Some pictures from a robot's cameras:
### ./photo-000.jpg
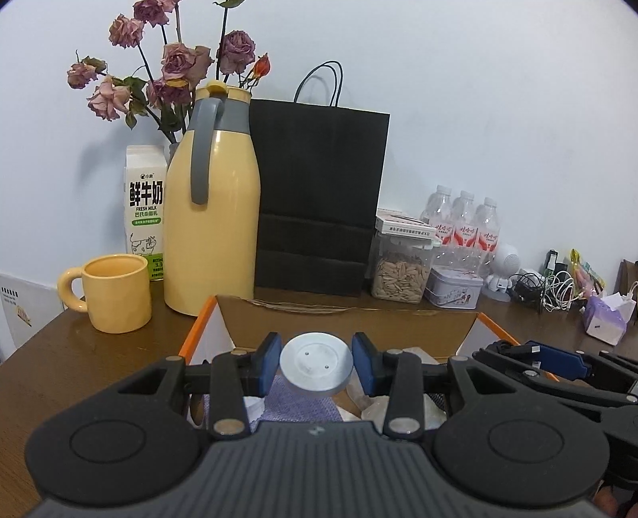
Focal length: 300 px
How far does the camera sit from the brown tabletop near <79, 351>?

25.2 cm.

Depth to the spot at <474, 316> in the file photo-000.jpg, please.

34.4 cm.

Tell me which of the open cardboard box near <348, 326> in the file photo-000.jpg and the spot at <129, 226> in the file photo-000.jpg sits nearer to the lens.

The open cardboard box near <348, 326> in the file photo-000.jpg.

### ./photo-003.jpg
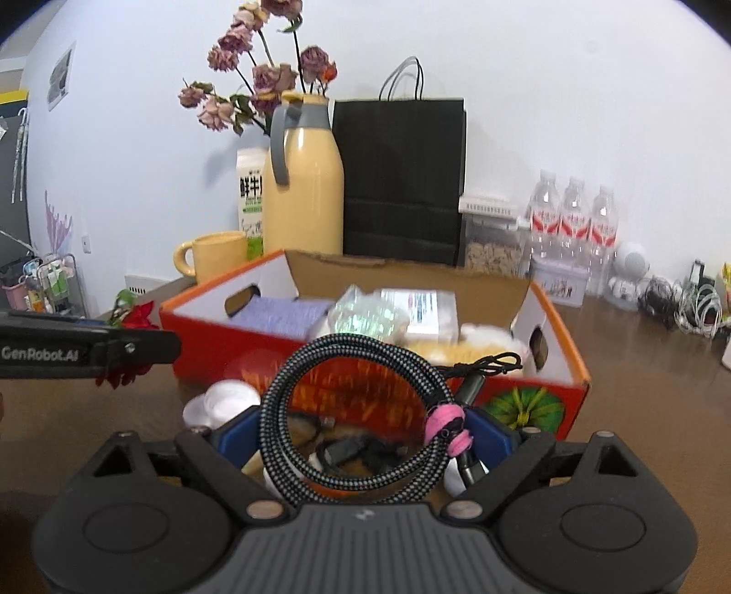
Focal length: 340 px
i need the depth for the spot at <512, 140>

54.8 cm.

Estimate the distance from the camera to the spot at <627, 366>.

33.0 cm.

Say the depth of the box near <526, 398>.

18.4 cm.

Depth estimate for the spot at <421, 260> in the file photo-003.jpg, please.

59.6 cm.

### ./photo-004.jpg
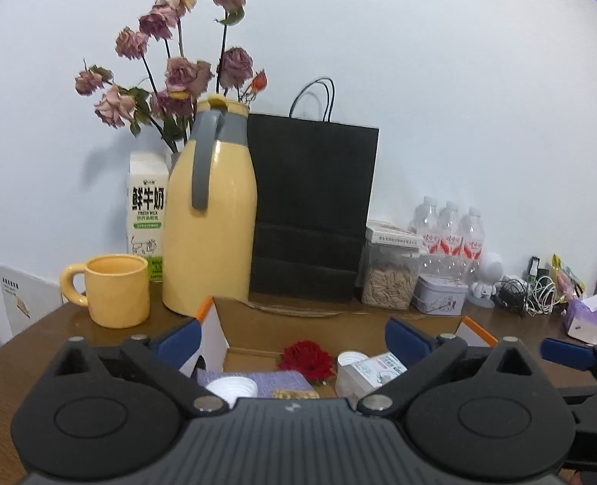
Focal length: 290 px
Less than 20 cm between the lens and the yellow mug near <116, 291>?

No.

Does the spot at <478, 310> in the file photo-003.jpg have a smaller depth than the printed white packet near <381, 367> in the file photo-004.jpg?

No.

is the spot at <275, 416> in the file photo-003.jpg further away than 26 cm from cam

No.

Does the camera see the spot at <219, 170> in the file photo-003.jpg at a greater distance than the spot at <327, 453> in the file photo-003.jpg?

Yes.

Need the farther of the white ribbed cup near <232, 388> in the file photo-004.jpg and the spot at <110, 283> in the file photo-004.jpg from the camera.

The spot at <110, 283> in the file photo-004.jpg.

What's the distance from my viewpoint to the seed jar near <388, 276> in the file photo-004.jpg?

51.0 cm.

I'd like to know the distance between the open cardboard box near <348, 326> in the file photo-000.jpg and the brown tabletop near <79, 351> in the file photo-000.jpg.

32.0 cm.

